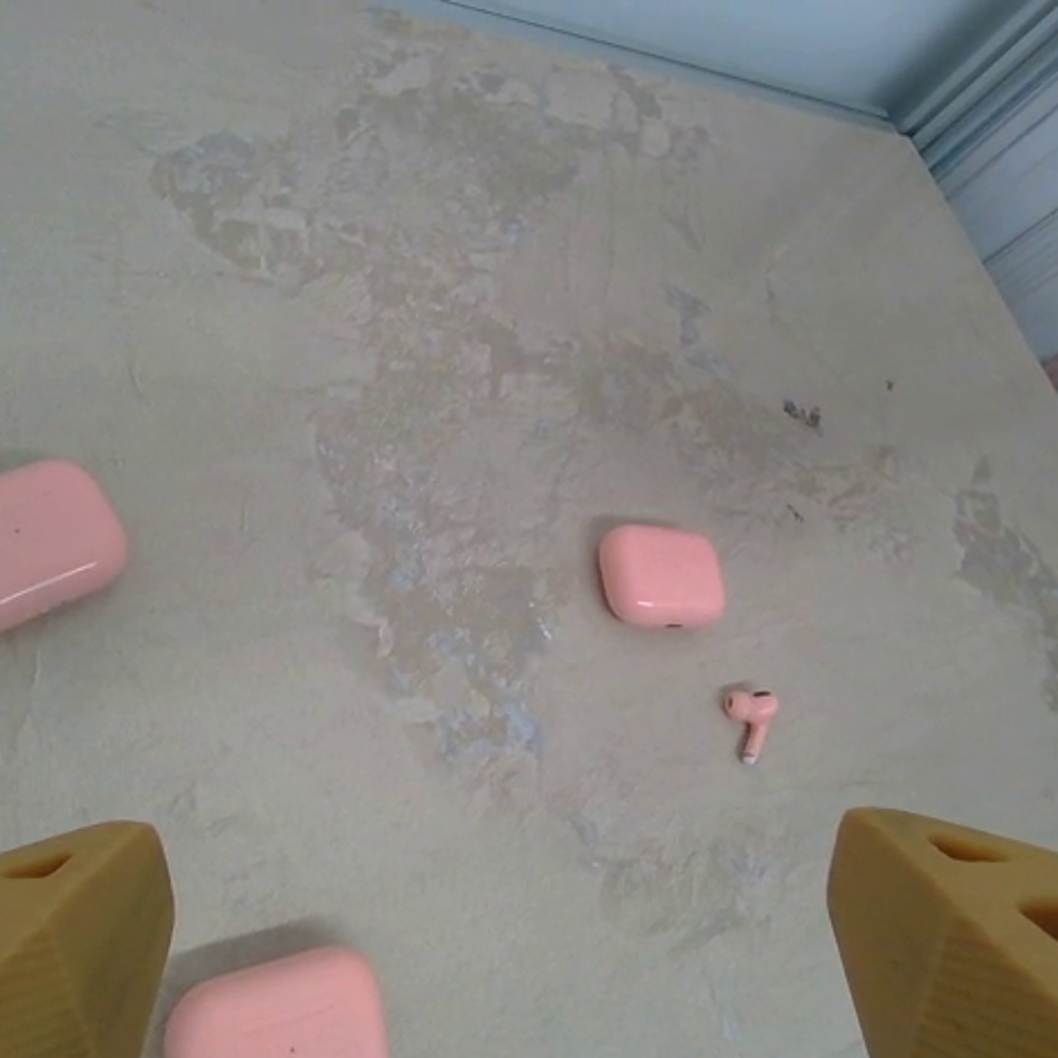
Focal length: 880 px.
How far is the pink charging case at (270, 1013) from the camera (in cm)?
24.3
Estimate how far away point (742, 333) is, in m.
0.512
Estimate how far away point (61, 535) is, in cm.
26.6
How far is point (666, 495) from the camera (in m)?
0.424
